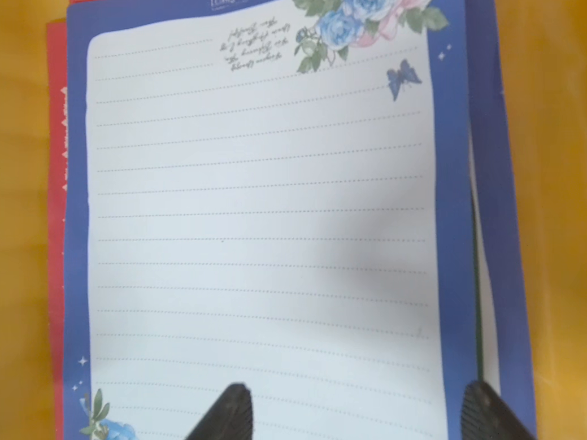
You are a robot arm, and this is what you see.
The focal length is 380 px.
| the stationery paper near (260, 184) camera range | 14.2 centimeters |
| camera range to point (366, 369) | 13.1 centimeters |
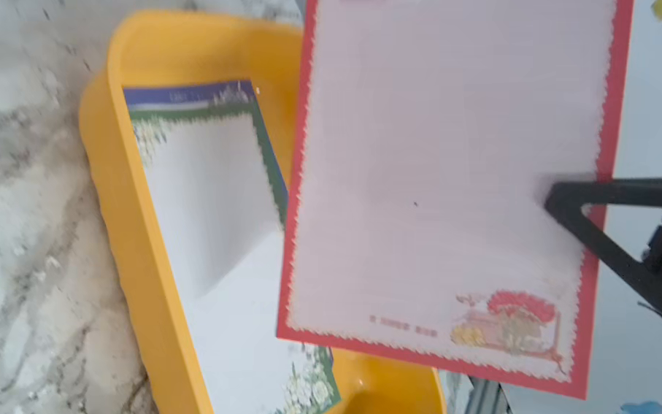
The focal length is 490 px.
| the red-bordered pink sheet near (452, 136) camera range | 28.4 centimeters |
| camera range to point (168, 215) | 33.0 centimeters |
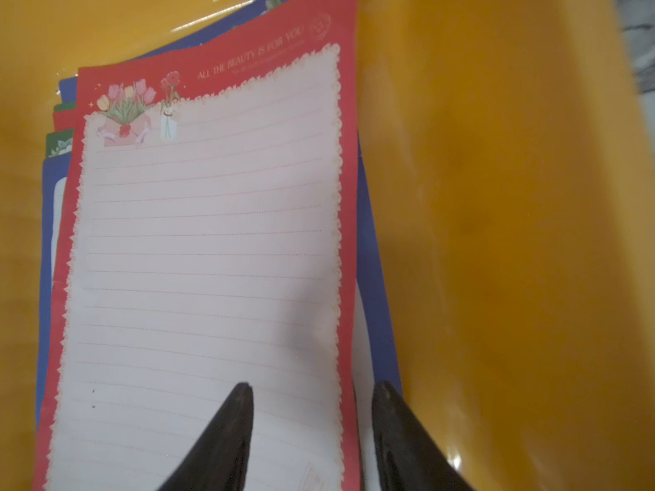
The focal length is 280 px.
| the red-bordered sheet near (208, 255) camera range | 12.3 centimeters |
| camera range to point (170, 224) | 12.8 centimeters |
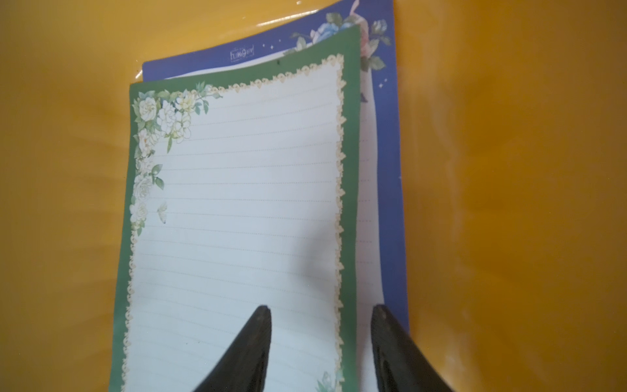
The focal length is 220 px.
| point (467, 175) camera range | 9.2 centimeters |
| camera range to the green-bordered lined sheet near (237, 203) | 12.8 centimeters |
